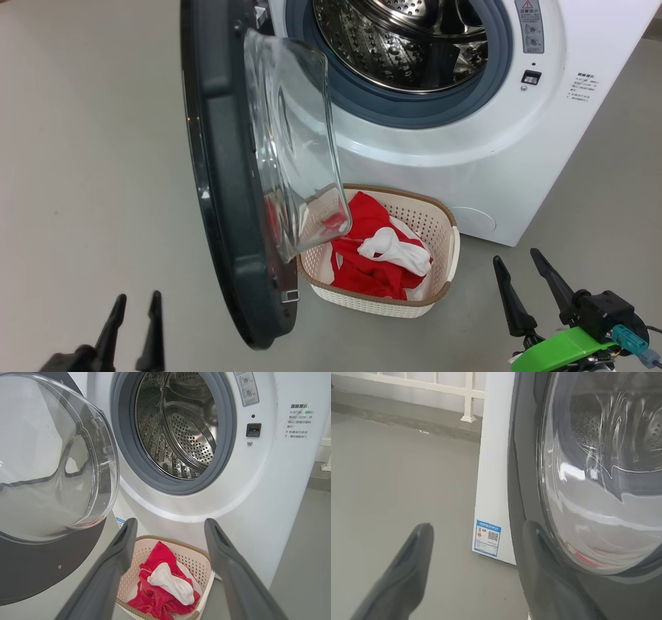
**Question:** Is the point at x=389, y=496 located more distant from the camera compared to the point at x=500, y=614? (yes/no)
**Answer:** yes

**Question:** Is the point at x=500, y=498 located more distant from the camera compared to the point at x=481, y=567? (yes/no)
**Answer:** no

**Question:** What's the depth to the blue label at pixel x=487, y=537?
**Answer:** 24.5 inches

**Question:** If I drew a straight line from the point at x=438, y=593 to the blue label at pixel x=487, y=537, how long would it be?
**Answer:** 6.8 inches

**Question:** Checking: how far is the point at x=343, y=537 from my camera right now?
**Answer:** 25.4 inches

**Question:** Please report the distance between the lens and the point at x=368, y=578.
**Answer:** 22.3 inches

